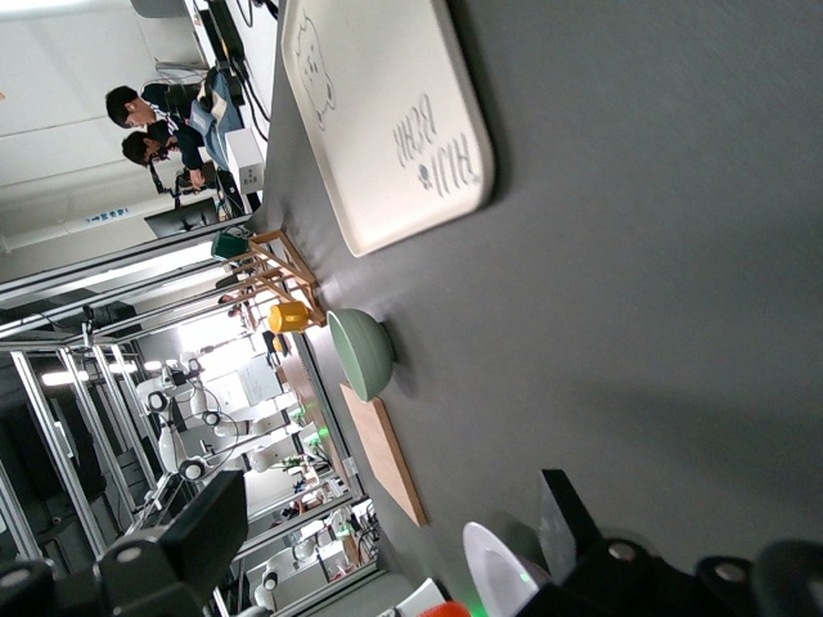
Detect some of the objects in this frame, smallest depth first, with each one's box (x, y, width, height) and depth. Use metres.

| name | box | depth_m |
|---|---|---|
| white rectangular tray | [282, 0, 212, 256] | 0.392 |
| white bowl | [463, 522, 87, 95] | 0.501 |
| green bowl | [328, 308, 68, 94] | 0.619 |
| wooden board | [341, 383, 86, 143] | 0.925 |
| yellow mug | [267, 301, 42, 32] | 1.085 |

